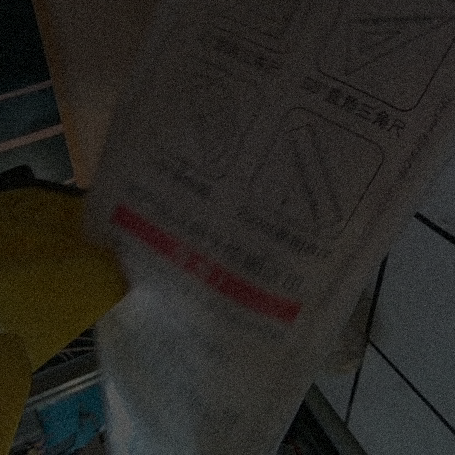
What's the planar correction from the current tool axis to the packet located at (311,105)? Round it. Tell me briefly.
Roughly 2 centimeters right and 4 centimeters up.
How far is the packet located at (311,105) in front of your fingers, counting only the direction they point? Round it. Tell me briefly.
3 centimeters ahead.
